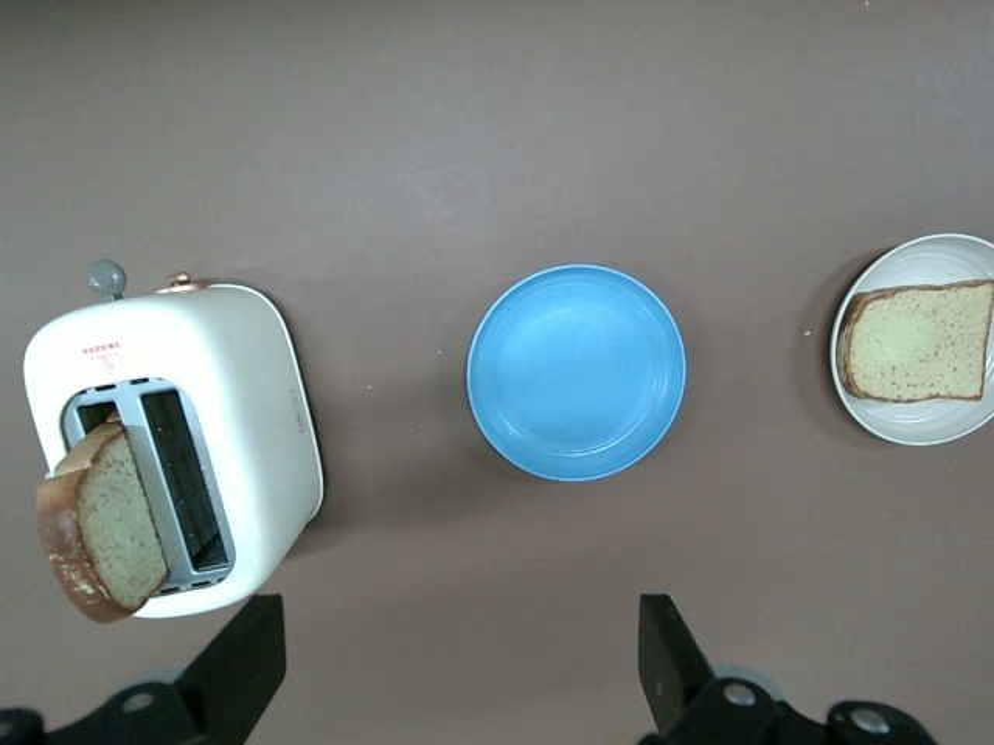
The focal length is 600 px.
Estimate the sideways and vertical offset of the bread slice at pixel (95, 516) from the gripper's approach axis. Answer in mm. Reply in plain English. In the gripper frame, pointing the fingers straight at the bread slice at pixel (95, 516) calls for a shift of 226 mm left and 33 mm down.
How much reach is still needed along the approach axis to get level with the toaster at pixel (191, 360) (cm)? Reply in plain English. In the gripper's forward direction, the gap from the tips to the toaster at pixel (191, 360) measures 22.8 cm.
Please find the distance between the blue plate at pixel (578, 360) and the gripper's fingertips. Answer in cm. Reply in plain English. The straight-line distance between the gripper tips and the blue plate at pixel (578, 360) is 40.9 cm.
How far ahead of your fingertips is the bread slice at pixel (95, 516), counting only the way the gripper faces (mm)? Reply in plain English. Depth-wise, along the approach, the bread slice at pixel (95, 516) lies in front of the fingers by 179 mm.
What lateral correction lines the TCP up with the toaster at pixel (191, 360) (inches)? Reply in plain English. The lateral shift required before the jaws line up with the toaster at pixel (191, 360) is 7.5 in left.
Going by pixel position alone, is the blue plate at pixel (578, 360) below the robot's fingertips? No.
